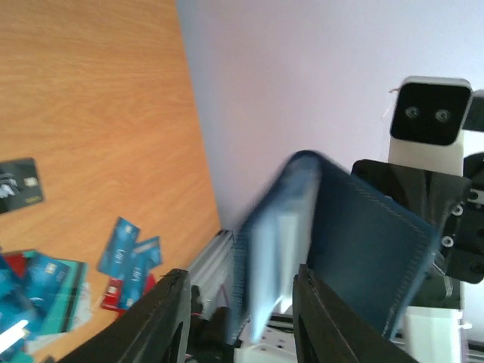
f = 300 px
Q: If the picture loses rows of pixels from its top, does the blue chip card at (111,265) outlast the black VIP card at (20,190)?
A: yes
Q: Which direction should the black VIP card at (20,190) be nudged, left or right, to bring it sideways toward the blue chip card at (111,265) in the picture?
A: right
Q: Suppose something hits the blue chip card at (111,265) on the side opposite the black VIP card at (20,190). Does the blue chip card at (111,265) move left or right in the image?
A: left
